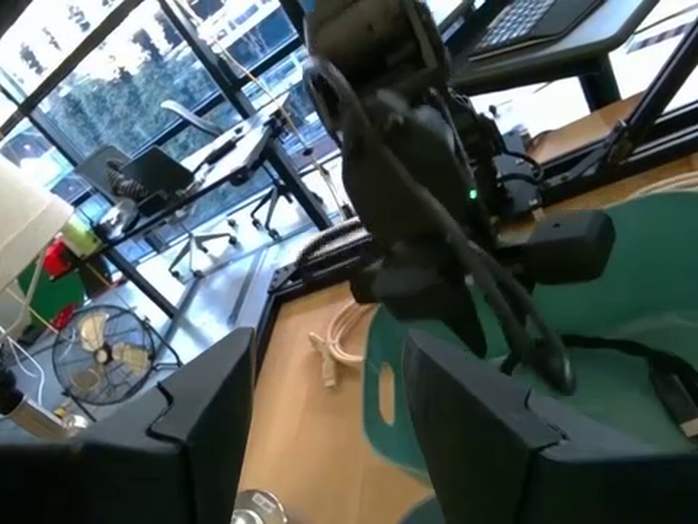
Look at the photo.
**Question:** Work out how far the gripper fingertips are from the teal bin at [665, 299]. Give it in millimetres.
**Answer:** 409

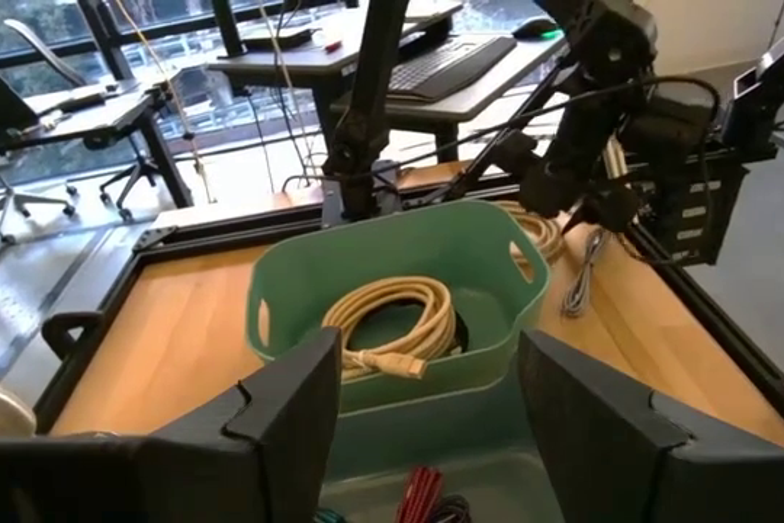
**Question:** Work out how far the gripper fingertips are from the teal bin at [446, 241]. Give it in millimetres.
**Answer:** 425

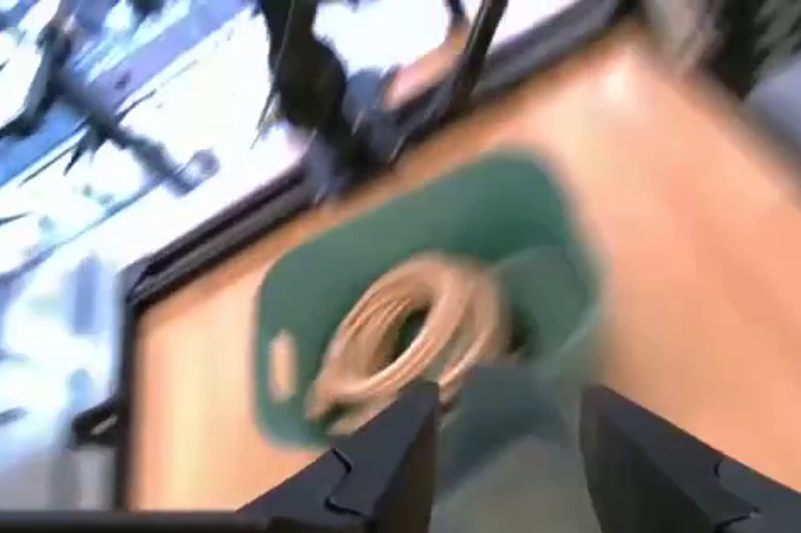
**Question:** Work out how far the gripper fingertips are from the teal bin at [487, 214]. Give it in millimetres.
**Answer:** 389

